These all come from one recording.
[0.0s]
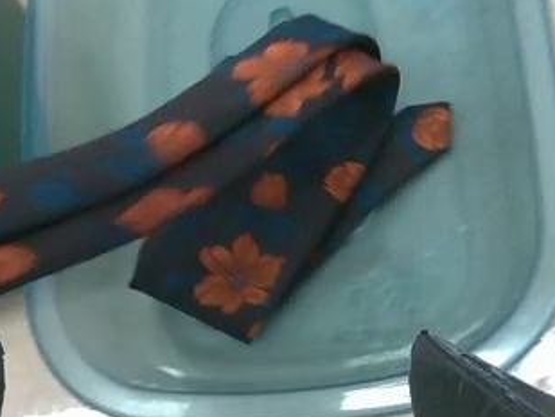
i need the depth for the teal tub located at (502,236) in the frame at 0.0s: Roughly 35.8 cm
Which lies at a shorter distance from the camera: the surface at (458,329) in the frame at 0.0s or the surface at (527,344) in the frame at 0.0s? The surface at (527,344) in the frame at 0.0s
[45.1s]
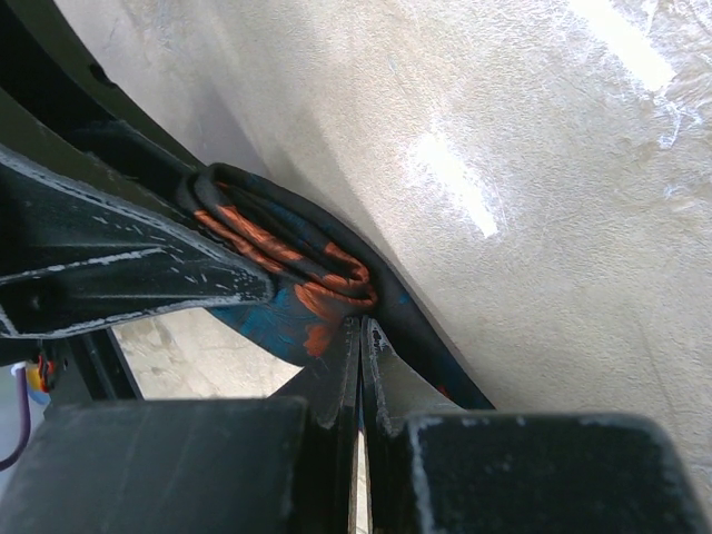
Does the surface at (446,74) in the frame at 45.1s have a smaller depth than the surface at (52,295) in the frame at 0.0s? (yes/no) Yes
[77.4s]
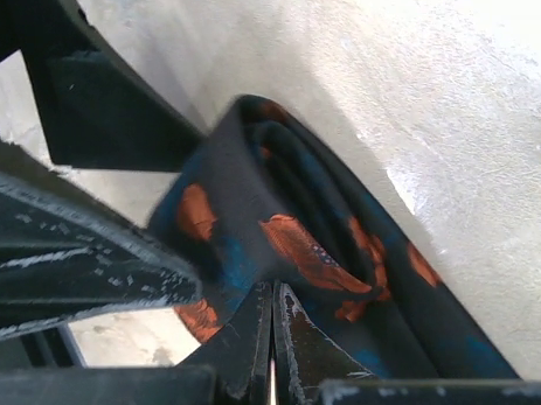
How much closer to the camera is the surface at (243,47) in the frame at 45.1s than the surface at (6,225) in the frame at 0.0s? 5.6 cm
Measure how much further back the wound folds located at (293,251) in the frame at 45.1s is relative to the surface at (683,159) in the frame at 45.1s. Roughly 3.6 cm
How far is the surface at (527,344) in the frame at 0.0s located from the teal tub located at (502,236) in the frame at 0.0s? Roughly 9.8 cm
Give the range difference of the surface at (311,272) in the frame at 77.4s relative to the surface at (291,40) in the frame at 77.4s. Roughly -5.4 cm
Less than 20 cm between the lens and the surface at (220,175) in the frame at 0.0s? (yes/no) No
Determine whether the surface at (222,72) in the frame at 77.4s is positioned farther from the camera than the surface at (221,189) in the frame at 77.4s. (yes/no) Yes
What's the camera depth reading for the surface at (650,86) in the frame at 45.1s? Roughly 10.4 cm
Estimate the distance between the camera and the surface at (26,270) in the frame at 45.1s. Roughly 12.3 cm
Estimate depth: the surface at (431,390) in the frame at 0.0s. Roughly 13.6 cm
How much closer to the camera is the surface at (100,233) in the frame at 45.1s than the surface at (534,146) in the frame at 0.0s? 16.7 cm
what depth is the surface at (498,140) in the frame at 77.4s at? Roughly 15.0 cm
